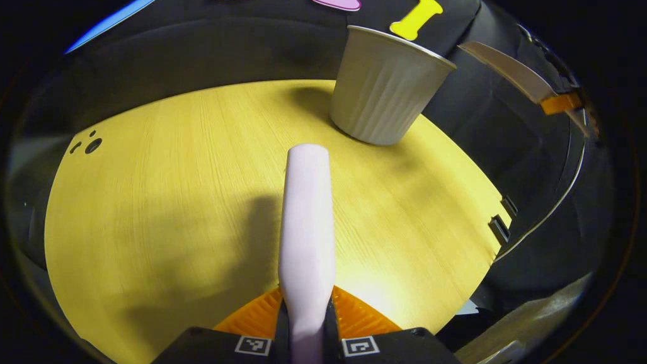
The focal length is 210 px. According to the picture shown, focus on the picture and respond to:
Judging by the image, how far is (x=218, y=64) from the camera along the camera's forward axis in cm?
32.2

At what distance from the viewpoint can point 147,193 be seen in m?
0.18

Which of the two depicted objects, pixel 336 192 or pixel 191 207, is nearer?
pixel 191 207

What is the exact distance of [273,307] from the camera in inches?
3.66

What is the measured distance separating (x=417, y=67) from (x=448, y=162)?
297mm

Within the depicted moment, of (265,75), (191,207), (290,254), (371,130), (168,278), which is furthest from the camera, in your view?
(265,75)

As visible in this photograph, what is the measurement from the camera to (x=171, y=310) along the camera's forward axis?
112 millimetres

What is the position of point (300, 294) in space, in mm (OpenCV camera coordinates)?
(-11, 67, 90)

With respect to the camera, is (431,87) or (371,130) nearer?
(431,87)

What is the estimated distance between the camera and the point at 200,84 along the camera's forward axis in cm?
34.3

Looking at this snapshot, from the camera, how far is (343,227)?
23.1cm

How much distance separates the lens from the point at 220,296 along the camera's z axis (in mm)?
142

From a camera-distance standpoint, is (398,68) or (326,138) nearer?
(398,68)

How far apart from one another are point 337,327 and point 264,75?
53.8cm

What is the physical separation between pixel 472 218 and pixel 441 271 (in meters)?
0.17

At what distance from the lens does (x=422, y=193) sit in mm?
315

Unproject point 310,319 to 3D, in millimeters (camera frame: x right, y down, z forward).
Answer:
(-5, 82, 83)

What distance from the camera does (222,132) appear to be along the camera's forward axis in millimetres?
281

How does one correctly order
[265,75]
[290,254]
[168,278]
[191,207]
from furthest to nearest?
[265,75] → [191,207] → [168,278] → [290,254]

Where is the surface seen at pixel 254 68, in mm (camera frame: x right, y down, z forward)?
(-152, -309, 388)

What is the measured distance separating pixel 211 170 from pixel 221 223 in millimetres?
87

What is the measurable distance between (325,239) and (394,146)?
32.5cm

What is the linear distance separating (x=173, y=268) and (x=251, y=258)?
0.09 meters
